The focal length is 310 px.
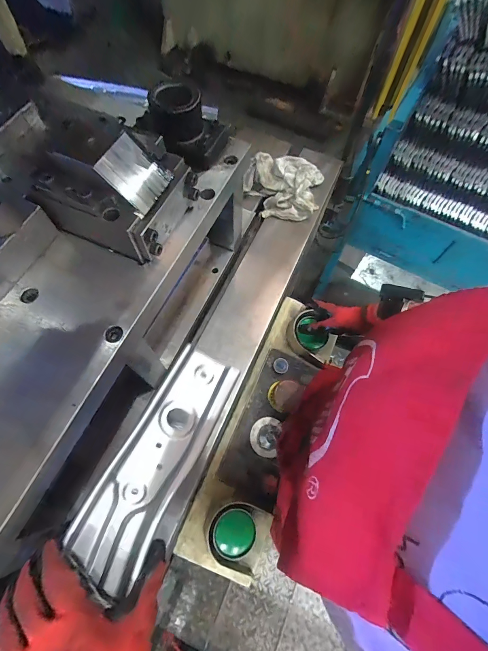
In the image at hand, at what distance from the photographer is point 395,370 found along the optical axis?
238 millimetres

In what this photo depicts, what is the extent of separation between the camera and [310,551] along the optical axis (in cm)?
20.0

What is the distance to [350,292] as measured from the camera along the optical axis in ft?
5.236

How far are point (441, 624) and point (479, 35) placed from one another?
3.467 feet

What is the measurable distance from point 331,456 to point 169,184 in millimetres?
354

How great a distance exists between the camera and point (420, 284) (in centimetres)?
154.4

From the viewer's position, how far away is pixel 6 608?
248 mm

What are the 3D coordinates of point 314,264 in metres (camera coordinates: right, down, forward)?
(0.354, -0.307, 1.565)

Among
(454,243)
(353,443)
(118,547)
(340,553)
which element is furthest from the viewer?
(454,243)

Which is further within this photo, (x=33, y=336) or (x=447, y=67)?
(x=447, y=67)

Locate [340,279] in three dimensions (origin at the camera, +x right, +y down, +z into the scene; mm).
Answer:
(500, -237, 1611)

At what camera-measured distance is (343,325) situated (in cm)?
54.7

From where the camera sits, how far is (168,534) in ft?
1.551

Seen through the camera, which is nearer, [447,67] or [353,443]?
[353,443]

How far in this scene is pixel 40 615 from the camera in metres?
0.236

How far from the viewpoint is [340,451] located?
220 mm

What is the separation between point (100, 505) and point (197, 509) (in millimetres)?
238

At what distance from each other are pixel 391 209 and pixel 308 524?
37.57 inches

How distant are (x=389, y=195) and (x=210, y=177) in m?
0.909

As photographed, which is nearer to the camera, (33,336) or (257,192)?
(33,336)

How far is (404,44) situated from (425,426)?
0.851 metres

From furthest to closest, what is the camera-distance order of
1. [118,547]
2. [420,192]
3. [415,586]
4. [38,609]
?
[420,192] > [118,547] > [38,609] > [415,586]

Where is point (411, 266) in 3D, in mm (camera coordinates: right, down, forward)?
(561, -196, 1045)
